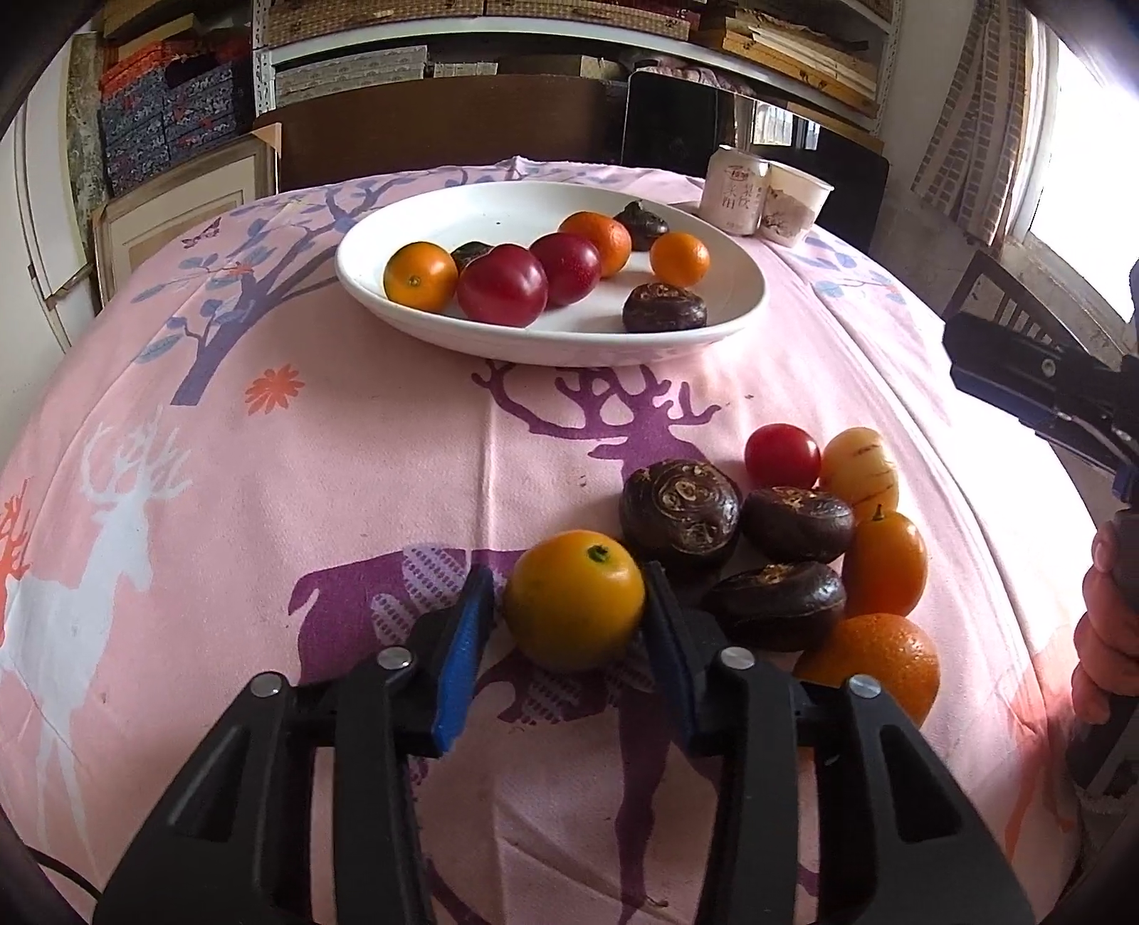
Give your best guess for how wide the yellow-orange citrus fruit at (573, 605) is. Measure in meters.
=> 0.034 m
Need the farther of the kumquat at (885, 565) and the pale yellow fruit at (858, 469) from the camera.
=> the pale yellow fruit
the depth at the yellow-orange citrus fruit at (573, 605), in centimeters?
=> 9.9 cm
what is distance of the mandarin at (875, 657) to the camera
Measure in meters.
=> 0.080 m
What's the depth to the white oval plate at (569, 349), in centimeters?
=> 15.9 cm
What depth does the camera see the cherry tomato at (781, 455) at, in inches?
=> 5.9 in
